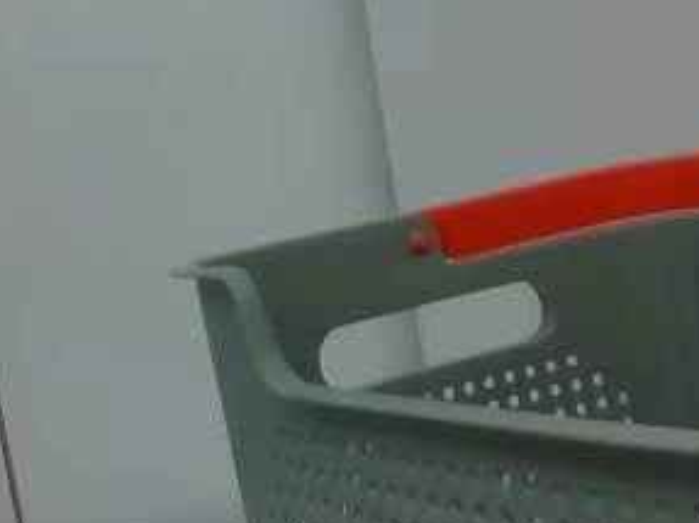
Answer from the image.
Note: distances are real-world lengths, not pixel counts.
The vector from the point at (179, 512) to the point at (651, 193) has a length of 40.2 cm.
The vector from the point at (161, 54) to the point at (692, 375) has a length of 40.3 cm.
The vector from the point at (595, 232) to the point at (670, 18) has a length of 12.2 cm.
The estimated depth of the point at (670, 18) from the camera is 68.5 cm.
Weighing the point at (595, 232) against the point at (271, 91) for camera distance, the nearer is the point at (595, 232).
Looking at the point at (692, 375) and the point at (161, 54), the one further back is the point at (161, 54).
The camera sees the point at (179, 512) at a depth of 90.8 cm.
In camera coordinates, the point at (651, 193) has a depth of 63.3 cm.
